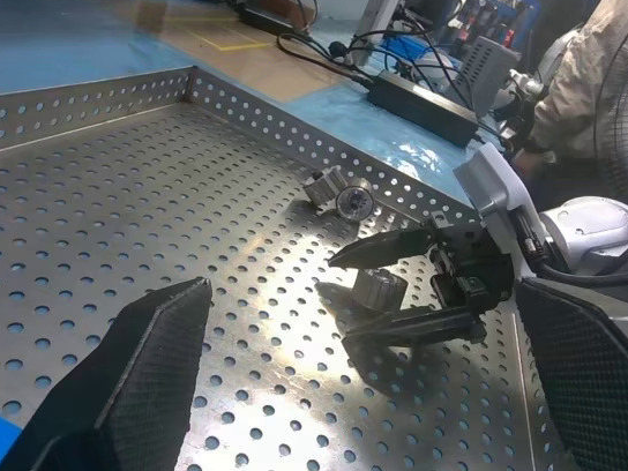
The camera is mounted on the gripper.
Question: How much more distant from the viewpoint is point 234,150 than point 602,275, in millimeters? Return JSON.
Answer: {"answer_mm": 148}

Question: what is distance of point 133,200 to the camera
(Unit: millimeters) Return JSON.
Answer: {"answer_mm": 295}

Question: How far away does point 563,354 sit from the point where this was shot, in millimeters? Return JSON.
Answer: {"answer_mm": 83}

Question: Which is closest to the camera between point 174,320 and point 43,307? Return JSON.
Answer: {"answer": "point 174,320"}

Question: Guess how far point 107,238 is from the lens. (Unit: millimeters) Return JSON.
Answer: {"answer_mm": 256}

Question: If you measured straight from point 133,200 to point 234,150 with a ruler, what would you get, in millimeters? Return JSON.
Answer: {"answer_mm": 148}

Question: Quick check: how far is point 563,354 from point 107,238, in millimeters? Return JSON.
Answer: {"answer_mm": 239}

